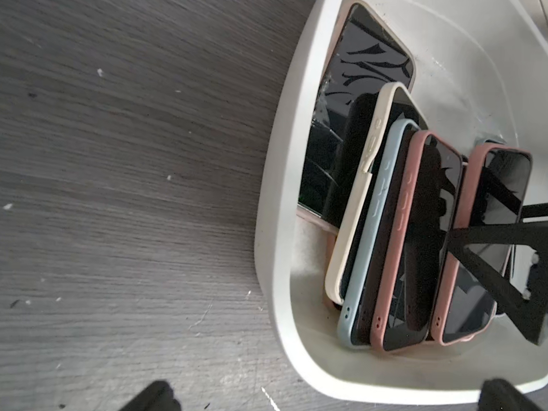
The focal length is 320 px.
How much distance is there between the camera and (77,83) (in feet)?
0.582

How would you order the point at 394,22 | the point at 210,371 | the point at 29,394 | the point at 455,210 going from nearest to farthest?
the point at 29,394 → the point at 210,371 → the point at 455,210 → the point at 394,22

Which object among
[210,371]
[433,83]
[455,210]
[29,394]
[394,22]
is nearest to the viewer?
[29,394]

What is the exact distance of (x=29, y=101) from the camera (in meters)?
0.169

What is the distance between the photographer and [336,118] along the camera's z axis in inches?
8.66

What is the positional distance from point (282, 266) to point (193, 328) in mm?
92

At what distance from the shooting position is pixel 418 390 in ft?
0.561

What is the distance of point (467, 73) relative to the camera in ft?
0.992

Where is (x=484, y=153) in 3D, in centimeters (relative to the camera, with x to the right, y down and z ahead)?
(15.3, -3.5, 21.7)

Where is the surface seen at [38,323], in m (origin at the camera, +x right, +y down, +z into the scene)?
(-0.109, 0.053, 0.170)

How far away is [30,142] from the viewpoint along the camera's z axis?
0.169 m

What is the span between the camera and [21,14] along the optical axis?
168mm

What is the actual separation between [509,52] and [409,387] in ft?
0.942

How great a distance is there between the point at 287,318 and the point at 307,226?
0.101 meters

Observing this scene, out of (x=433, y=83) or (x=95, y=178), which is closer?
(x=95, y=178)

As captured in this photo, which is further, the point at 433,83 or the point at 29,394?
the point at 433,83

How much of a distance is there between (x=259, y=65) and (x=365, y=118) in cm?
8.0

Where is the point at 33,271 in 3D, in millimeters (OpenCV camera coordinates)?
(-111, 29, 169)

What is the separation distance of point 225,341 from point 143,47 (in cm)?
16.6

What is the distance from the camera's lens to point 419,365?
21.5 centimetres

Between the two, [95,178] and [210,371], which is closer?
[95,178]

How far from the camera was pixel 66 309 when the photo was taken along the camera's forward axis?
0.572ft

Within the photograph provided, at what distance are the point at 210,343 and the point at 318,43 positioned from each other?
169 millimetres
